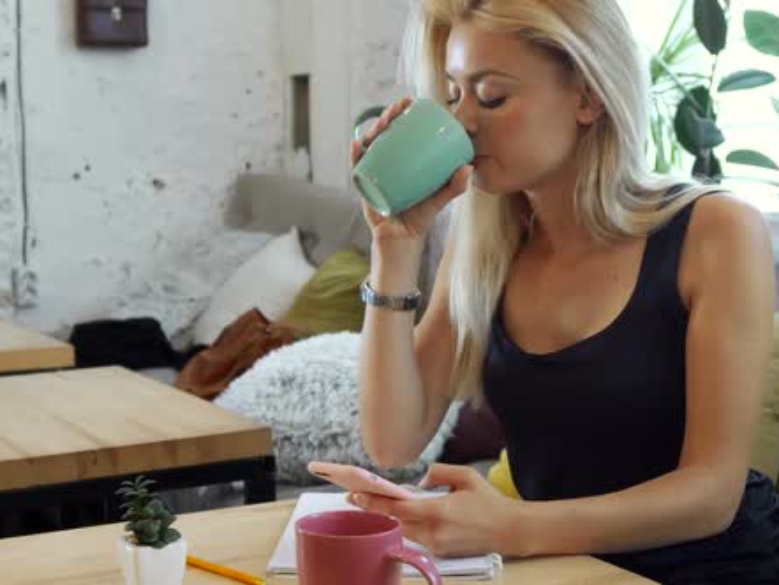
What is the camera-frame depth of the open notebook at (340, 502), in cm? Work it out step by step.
Opposite edges: (271, 553), (501, 561)
True size across the view ~ 19.0 cm
Size in pixels = sqrt((501 - 271)**2 + (561 - 553)**2) = 230 px
Focal length ~ 1320 px
Depth = focal length * true size / size in pixels = 1320 * 19.0 / 230 = 109.0 cm
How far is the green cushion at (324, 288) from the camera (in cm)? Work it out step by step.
Opposite edges: (280, 318), (363, 318)
True size across the view ~ 21.8 cm
Size in pixels = 363 - 280 = 83 px
Depth = focal length * true size / size in pixels = 1320 * 21.8 / 83 = 346.7 cm
